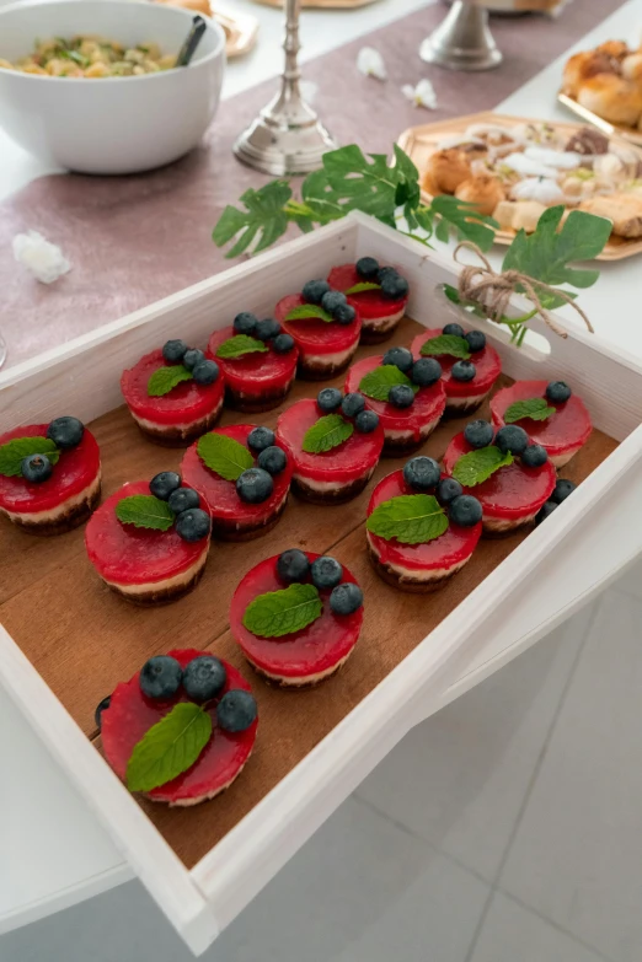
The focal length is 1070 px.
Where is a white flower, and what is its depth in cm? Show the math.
Position in the image: (39, 257)
Edges: (15, 236), (62, 274)
Apparent size = sqrt((62 - 15)^2 + (274 - 236)^2) = 60 px
Actual size ≈ 3.8 cm
Depth = focal length * actual size / apparent size = 1070 * 3.8 / 60 = 67.8 cm
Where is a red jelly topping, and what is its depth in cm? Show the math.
Position in the image: (150, 713)
Edges: (105, 709), (244, 764)
Apparent size = sqrt((244 - 105)^2 + (764 - 709)^2) = 149 px
Actual size ≈ 5.8 cm
Depth = focal length * actual size / apparent size = 1070 * 5.8 / 149 = 41.7 cm
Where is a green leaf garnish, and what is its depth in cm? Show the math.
Position in the image: (169, 747)
Edges: (129, 789), (204, 710)
Apparent size = sqrt((204 - 129)^2 + (789 - 710)^2) = 109 px
Actual size ≈ 4.1 cm
Depth = focal length * actual size / apparent size = 1070 * 4.1 / 109 = 40.2 cm
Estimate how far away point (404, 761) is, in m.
0.78
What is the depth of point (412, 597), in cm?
50.9
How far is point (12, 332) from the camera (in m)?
0.63
